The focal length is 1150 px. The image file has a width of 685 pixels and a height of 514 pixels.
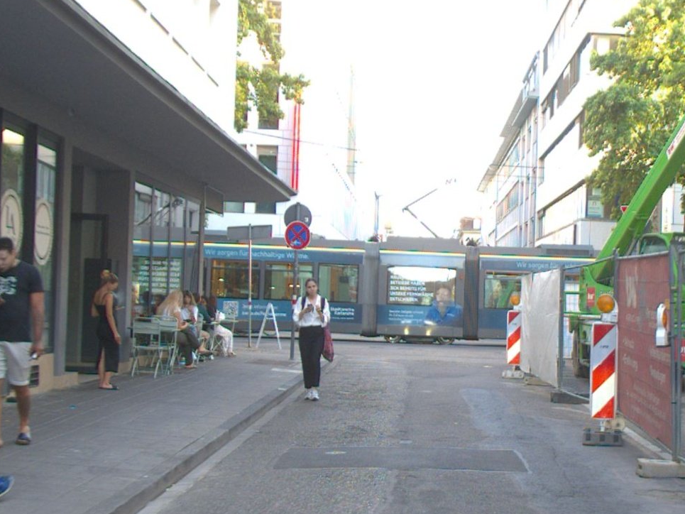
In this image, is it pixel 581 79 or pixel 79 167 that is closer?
pixel 79 167

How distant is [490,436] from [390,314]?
26436mm

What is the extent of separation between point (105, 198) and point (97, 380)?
136 inches

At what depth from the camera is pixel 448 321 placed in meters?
38.8

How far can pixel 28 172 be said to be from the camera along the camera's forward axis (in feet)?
47.1

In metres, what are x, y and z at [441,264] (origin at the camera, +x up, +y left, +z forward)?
(-0.23, -3.38, 38.94)

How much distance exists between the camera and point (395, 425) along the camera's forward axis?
1322 cm

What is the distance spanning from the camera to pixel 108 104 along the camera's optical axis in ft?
49.2

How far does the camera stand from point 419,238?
3937 centimetres

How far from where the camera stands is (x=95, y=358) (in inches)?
714

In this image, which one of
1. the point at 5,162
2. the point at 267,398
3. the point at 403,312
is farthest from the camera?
the point at 403,312

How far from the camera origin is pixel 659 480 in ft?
31.9

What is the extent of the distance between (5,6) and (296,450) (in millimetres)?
4609

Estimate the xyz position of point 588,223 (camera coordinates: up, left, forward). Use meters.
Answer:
(1.43, -10.73, 49.38)

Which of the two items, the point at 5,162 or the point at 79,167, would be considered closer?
the point at 5,162

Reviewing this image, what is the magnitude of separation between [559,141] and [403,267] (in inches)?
977

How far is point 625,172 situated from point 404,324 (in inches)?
496

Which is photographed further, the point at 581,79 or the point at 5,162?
the point at 581,79

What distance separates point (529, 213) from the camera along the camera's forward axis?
6981 cm

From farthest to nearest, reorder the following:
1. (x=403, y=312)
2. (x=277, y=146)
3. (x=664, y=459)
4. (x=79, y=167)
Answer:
(x=277, y=146)
(x=403, y=312)
(x=79, y=167)
(x=664, y=459)

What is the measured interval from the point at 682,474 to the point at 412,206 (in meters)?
30.5

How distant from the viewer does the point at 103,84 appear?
13492 millimetres

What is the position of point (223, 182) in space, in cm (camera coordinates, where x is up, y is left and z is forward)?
(150, 250, 2499)
